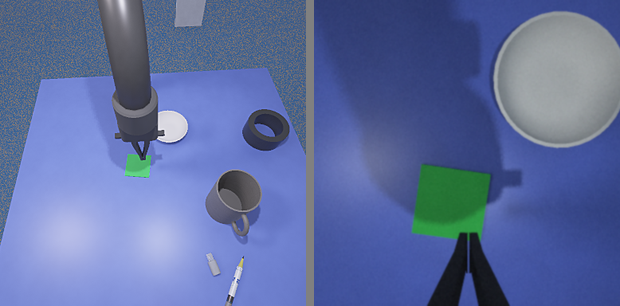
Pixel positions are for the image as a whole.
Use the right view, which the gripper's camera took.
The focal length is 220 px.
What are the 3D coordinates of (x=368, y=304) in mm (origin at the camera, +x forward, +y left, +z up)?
(209, 93, -144)

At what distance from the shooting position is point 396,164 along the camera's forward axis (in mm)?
204

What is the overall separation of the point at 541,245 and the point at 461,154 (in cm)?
11.6

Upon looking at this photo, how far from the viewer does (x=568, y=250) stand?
207 mm

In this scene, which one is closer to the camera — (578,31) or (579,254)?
(578,31)

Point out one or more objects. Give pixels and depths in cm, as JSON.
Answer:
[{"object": "bowl", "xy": [560, 79], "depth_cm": 19.7}, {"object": "tile", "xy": [450, 201], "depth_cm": 20.1}]

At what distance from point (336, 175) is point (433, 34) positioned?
15.7 cm

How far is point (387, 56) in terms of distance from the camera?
20.0 cm

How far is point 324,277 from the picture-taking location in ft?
0.681

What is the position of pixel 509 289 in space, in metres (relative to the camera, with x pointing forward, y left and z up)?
(0.208, -0.041, -0.132)

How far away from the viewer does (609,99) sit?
183mm

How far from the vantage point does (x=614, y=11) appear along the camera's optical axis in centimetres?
19.9

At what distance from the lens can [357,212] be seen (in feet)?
0.673

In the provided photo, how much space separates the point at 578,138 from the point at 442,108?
0.399ft

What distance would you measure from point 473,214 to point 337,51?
0.193 meters

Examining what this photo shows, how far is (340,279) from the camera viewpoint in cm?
20.8
